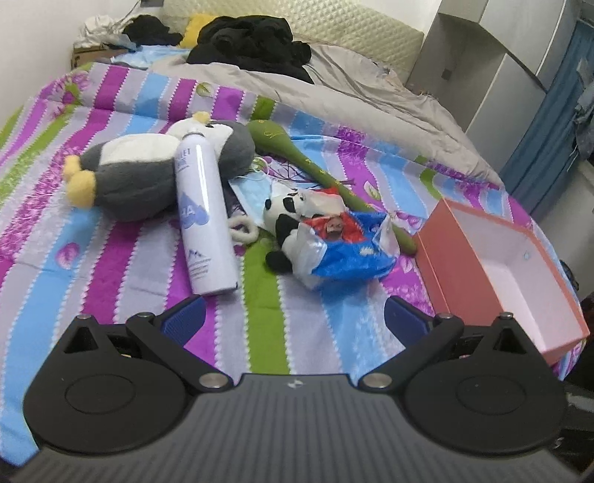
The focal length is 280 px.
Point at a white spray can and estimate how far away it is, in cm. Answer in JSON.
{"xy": [204, 216], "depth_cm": 32.3}
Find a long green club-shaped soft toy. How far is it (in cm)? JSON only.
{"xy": [323, 175], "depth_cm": 55.9}
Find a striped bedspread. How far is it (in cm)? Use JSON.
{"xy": [122, 260], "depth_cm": 32.4}
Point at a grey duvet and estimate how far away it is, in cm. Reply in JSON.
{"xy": [352, 86], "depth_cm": 98.6}
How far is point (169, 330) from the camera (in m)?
0.094
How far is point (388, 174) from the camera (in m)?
0.684
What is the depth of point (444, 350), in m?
0.071
